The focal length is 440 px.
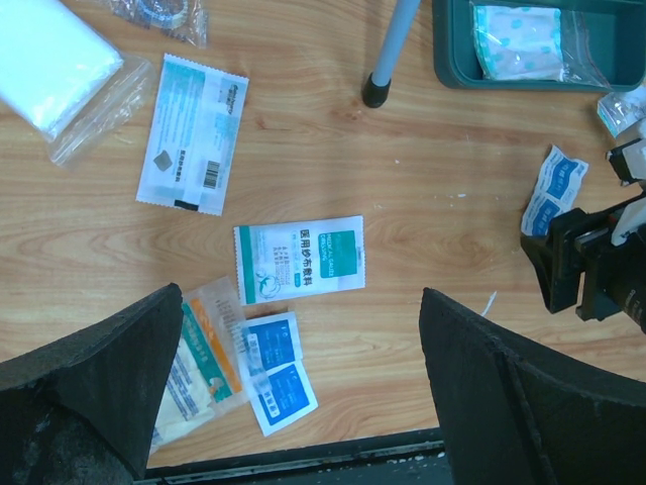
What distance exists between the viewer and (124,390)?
0.321 feet

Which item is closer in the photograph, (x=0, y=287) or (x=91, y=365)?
(x=91, y=365)

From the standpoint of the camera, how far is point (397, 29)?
0.276 meters

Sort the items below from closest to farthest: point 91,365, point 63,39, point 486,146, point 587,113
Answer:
point 91,365 < point 63,39 < point 486,146 < point 587,113

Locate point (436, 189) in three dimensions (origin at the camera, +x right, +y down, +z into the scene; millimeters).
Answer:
(97, -45, 380)

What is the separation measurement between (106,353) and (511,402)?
3.25 inches

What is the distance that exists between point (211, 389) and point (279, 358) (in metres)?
0.055

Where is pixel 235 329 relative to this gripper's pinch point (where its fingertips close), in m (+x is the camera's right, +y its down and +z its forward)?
(-0.057, 0.047, 0.175)

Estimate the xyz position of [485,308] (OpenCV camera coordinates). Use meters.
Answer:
(0.149, 0.061, 0.408)

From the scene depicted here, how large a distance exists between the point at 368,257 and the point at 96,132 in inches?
8.72

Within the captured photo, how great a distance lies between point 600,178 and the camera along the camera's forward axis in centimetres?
44.4

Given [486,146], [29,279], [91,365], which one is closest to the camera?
[91,365]

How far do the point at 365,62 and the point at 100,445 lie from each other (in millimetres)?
329

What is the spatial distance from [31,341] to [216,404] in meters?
0.134

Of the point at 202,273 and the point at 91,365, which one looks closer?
the point at 91,365

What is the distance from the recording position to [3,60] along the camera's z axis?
24.6 centimetres

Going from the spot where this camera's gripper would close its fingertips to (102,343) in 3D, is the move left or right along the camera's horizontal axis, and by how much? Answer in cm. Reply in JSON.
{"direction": "left", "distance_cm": 3.9}

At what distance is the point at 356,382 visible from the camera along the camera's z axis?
0.368 metres

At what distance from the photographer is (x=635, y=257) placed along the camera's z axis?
28.7cm

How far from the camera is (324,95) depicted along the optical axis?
33.8cm

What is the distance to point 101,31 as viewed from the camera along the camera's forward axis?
28.0 centimetres

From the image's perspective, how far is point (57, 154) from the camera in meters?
0.276

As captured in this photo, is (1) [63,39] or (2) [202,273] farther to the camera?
(2) [202,273]

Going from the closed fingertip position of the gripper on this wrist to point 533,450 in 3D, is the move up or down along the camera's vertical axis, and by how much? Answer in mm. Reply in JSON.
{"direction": "down", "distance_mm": 18}

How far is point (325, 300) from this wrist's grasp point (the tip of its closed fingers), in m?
0.206

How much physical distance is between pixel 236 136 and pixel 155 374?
229mm

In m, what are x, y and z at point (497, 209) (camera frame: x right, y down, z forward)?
(0.158, -0.030, 0.404)
